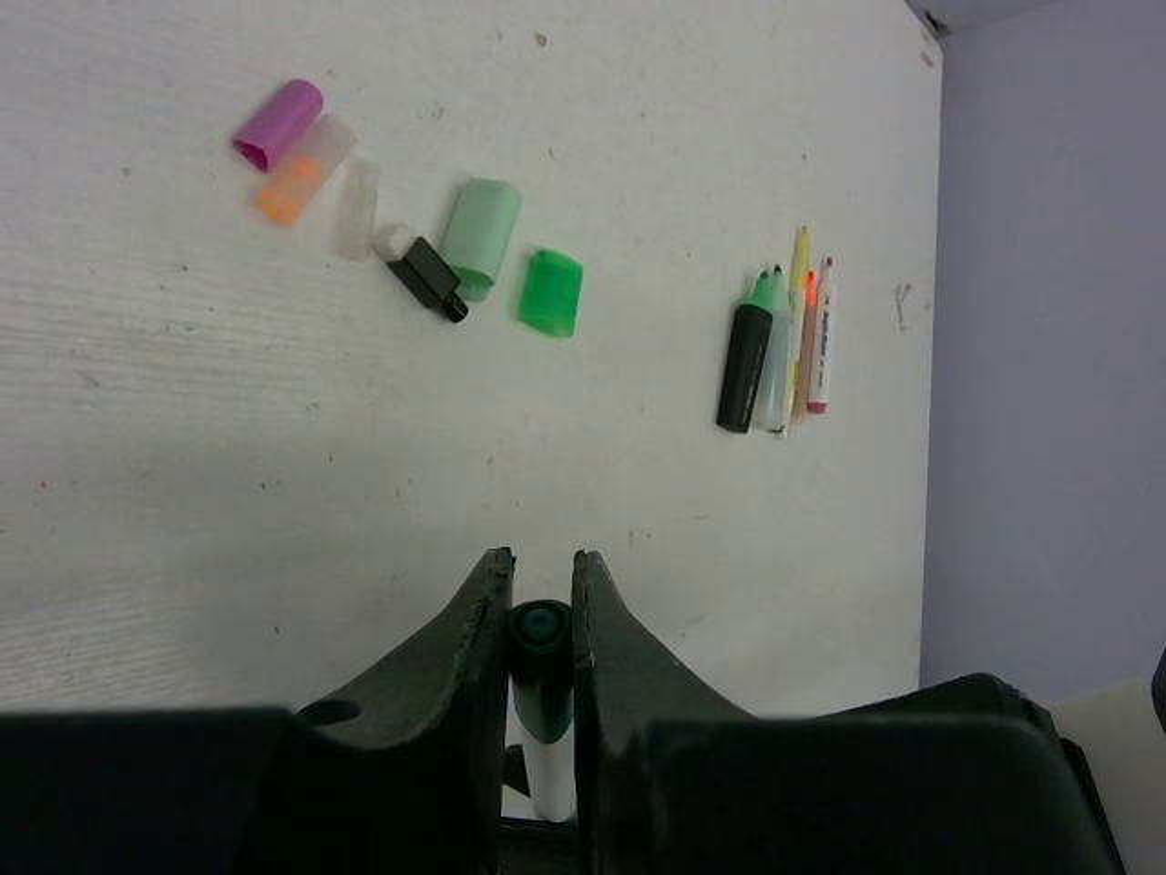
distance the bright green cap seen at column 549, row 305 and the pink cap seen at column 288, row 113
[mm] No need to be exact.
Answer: 119
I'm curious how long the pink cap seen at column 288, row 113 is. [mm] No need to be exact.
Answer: 31
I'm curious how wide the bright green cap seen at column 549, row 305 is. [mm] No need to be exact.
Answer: 22
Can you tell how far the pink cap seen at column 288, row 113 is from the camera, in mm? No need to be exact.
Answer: 216
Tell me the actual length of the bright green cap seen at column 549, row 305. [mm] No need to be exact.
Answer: 34
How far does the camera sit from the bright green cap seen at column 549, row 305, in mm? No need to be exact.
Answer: 298
